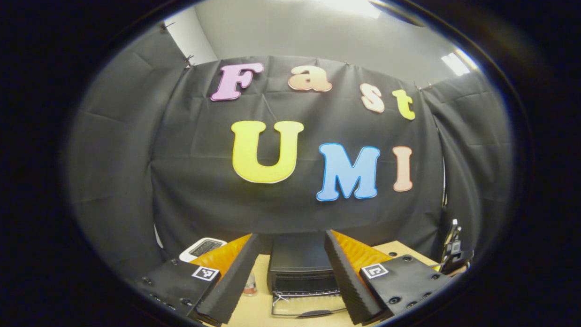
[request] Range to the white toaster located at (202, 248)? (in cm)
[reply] Its depth is about 41.8cm.
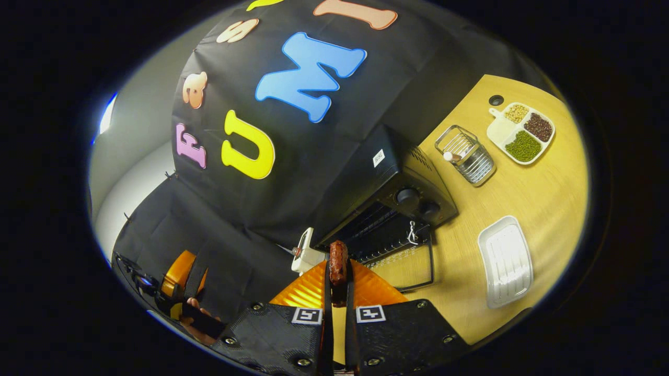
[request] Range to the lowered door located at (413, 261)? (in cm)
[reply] Its depth is about 31.0cm.
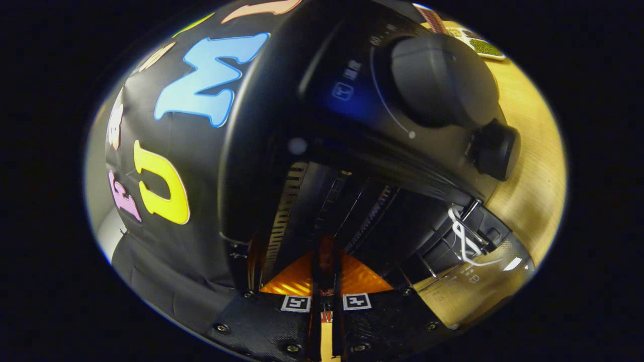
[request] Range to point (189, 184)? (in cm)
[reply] Its depth is about 34.7cm.
